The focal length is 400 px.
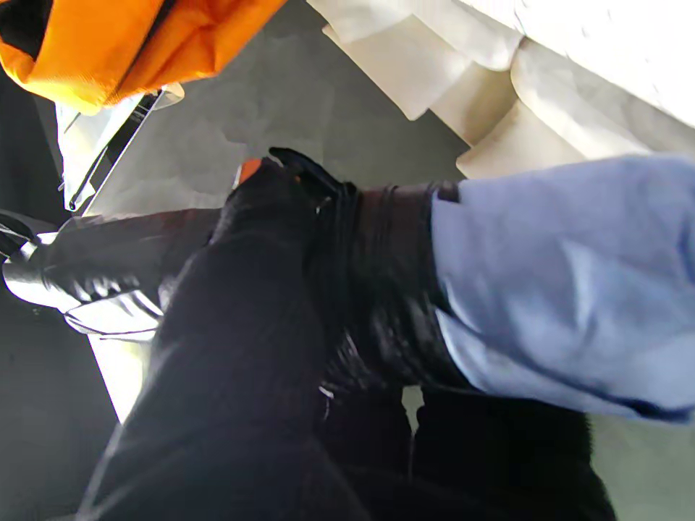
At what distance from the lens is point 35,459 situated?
2.590 meters

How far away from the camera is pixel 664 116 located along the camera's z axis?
1.711 ft

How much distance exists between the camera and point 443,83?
741 mm

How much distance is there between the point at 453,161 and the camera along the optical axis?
69.6 cm

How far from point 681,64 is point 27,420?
11.788ft

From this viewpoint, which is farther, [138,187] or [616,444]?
[138,187]

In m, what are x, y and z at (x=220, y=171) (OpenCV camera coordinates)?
(-0.292, -0.205, 0.932)

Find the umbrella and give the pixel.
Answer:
(124,253)

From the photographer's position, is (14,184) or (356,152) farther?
(14,184)

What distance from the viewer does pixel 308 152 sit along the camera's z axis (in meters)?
0.825

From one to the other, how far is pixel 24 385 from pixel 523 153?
345.9 cm

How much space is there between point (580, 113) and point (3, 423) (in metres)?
3.479

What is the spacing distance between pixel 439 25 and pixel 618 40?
0.485m

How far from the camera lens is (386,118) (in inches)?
30.25

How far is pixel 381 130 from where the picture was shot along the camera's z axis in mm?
765

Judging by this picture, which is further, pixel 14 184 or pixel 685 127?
pixel 14 184

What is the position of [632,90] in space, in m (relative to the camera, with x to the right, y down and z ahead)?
(0.275, -0.164, 0.375)

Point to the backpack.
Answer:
(116, 44)

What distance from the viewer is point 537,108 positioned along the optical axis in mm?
638
